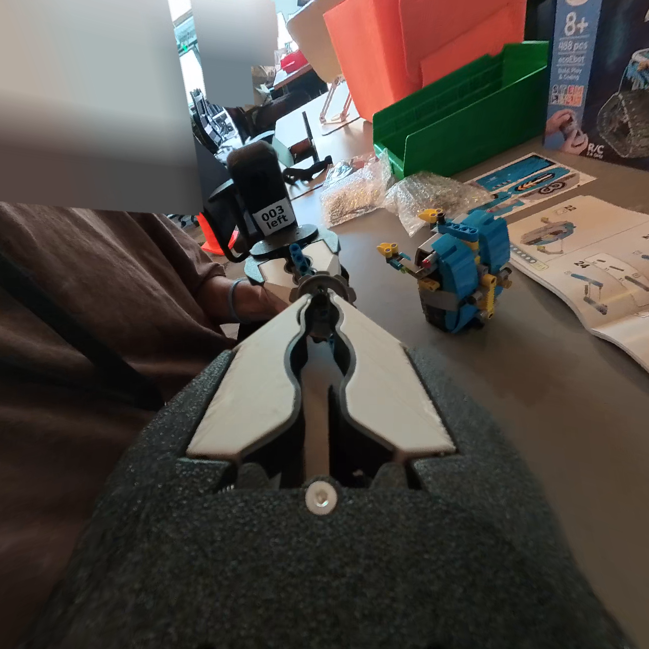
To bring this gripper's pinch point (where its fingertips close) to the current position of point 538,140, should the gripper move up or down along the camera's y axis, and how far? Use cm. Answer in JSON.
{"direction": "up", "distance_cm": 30.2}

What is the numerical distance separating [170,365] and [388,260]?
0.827 ft

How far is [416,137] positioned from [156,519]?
0.548 m

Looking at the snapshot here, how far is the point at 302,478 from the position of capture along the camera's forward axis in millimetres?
270

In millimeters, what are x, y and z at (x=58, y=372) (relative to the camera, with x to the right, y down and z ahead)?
(-187, 34, 192)

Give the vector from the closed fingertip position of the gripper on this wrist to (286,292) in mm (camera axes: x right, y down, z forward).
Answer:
(-27, -9, 47)

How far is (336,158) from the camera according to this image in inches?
31.59

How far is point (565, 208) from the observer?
1.150ft

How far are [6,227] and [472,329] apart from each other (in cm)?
41.5

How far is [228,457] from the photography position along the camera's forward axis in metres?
0.063

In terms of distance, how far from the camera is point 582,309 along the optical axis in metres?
0.255

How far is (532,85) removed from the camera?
414mm

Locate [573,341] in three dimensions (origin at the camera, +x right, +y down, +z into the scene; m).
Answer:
(0.232, 0.016, 0.254)

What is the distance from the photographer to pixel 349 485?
0.824 ft

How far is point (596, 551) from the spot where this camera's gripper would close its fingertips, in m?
0.236

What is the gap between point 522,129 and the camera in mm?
463

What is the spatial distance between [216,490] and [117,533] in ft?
0.057

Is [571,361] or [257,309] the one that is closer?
[571,361]

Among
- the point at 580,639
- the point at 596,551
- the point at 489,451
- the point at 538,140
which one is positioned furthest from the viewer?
the point at 538,140

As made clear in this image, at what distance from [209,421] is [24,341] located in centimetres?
20.2

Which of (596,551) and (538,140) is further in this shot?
(538,140)

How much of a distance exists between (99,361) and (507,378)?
351 mm

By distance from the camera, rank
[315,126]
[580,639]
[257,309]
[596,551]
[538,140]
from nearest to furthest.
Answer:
[580,639] → [596,551] → [257,309] → [538,140] → [315,126]

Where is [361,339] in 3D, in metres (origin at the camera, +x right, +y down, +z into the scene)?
(0.014, 0.005, 0.100)

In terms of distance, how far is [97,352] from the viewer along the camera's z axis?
0.211 meters

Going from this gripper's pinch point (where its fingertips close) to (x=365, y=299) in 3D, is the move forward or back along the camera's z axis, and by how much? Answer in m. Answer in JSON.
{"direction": "forward", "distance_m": 0.242}

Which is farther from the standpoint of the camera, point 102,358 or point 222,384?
point 102,358
